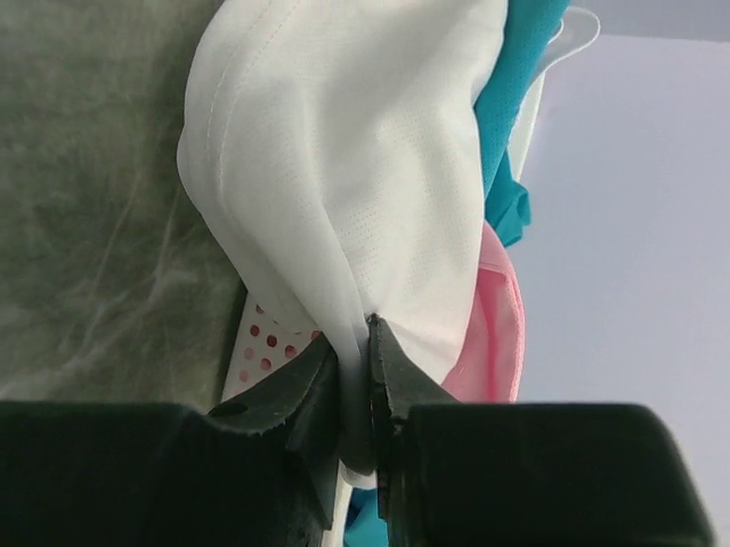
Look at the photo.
- Judging by depth only, is the large white t-shirt @ (342, 148) nearer to the viewer than the pink shirt @ (496, 308)? (Y/N)
- Y.
- Depth-wise, which is further back, the spot at (242, 207) or the spot at (615, 250)?
- The spot at (615, 250).
- Estimate the camera's range to the spot at (41, 172). Report lengths in cm.
- 12.3 cm.
- How far away does the spot at (71, 222) sit from the point where this was shot, in cm?
- 13.4 cm.
- how far the large white t-shirt @ (342, 148) from the pink shirt @ (496, 308)
Report lengths in cm.
- 7.9 cm.
- the depth at the spot at (373, 136), in cm?
- 13.6 cm.
